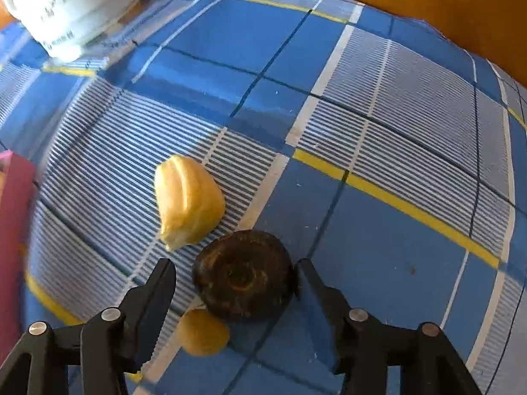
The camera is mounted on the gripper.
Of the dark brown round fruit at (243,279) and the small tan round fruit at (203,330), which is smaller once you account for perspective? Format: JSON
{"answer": "small tan round fruit"}
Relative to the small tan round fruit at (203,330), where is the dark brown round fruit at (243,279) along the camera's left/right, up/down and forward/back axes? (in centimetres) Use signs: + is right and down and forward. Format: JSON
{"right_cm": 1.7, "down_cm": -2.4, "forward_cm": 0.3}
